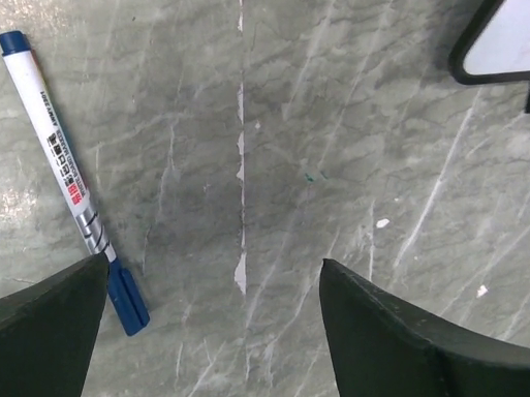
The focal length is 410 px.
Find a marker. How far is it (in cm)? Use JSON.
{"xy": [18, 55], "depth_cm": 15.1}
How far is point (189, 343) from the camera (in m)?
0.222
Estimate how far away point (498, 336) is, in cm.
29.7
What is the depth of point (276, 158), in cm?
20.1
